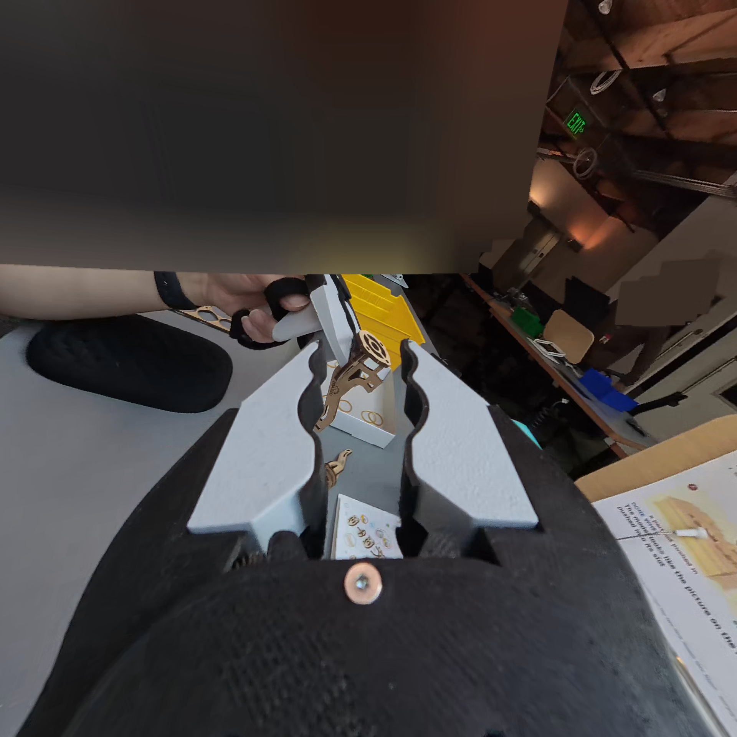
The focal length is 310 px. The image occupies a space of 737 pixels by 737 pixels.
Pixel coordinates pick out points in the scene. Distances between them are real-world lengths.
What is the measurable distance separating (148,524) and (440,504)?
6.1 centimetres

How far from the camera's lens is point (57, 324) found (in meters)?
0.327

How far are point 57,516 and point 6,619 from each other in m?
0.062

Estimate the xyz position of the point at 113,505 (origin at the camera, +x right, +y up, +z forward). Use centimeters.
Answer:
(-21.1, -11.3, 25.5)

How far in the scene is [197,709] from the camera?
3.9 centimetres

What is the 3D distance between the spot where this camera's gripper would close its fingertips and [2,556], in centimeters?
28.1

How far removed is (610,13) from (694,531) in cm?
549.0

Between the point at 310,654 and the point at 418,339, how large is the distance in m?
0.611

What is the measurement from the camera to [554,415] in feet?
5.561

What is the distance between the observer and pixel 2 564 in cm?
20.2

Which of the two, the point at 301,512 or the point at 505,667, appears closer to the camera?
the point at 505,667

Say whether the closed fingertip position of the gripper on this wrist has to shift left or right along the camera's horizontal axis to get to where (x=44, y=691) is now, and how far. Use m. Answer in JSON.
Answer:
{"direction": "left", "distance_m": 0.044}

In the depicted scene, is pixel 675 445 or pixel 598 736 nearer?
pixel 598 736

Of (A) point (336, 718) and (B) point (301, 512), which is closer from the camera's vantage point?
(A) point (336, 718)

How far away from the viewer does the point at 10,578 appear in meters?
0.199

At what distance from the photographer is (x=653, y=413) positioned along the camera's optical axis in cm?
377.1

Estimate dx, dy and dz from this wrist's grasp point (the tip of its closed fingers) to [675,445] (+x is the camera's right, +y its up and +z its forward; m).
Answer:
(0.342, -0.099, 0.190)

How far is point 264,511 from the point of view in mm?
65

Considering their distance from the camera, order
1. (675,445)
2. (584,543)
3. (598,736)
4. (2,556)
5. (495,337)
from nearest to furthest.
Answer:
(598,736) < (584,543) < (2,556) < (675,445) < (495,337)

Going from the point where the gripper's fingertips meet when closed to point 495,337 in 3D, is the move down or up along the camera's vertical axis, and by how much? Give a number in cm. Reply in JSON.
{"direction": "up", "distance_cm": 23.4}

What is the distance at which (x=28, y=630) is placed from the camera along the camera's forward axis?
18.9 cm

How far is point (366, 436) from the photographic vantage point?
18.28 inches

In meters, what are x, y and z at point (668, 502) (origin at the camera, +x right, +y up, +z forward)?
(0.311, -0.139, 0.320)

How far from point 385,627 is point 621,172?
6994mm

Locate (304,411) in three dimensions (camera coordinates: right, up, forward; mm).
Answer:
(-20, -14, 97)

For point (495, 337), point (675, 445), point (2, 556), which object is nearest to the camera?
point (2, 556)

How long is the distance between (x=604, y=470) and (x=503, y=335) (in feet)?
7.293
